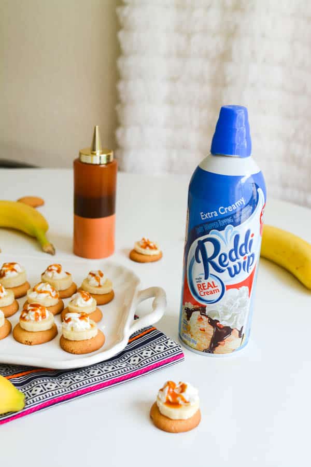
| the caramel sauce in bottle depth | 0.967 m |
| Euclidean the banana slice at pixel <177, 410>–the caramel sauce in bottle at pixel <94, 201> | 0.368 m |
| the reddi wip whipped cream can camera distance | 0.716 m |
